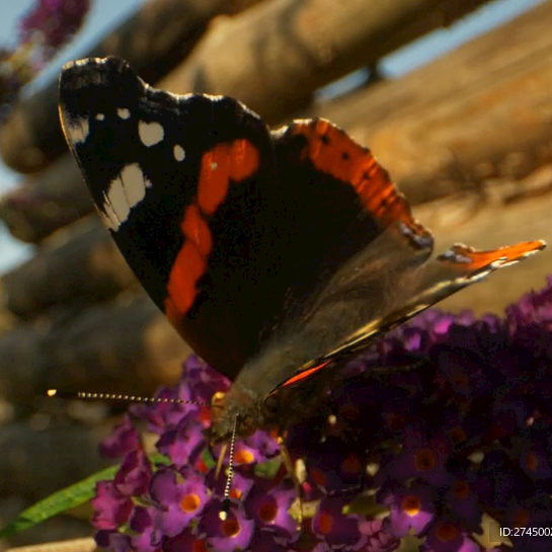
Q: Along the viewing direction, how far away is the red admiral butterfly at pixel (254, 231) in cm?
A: 9.5
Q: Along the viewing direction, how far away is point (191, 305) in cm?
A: 9.4
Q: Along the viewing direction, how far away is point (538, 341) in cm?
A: 8.4
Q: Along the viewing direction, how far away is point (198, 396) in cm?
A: 9.5
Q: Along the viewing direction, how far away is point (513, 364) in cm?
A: 8.3
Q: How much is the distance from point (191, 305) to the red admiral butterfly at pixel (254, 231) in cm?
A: 0.8
